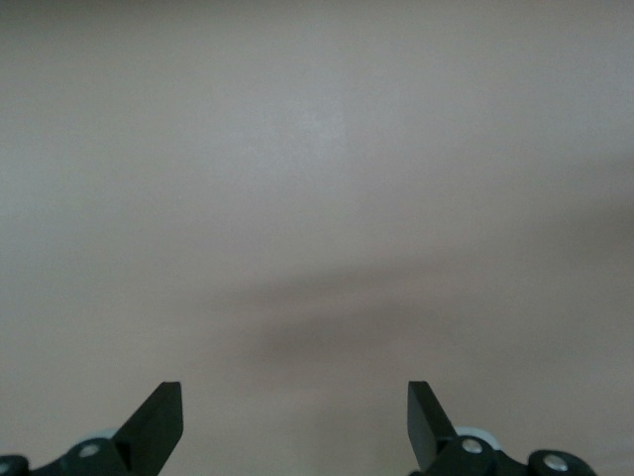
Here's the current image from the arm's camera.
* **depth of the spot at (435,39):** 56.3 centimetres.
* **the spot at (588,282) camera depth:** 61.9 centimetres.
* **the spot at (533,43) depth:** 56.6 centimetres.
* **3D dist the spot at (533,43) to the spot at (435,39):** 14.7 centimetres.
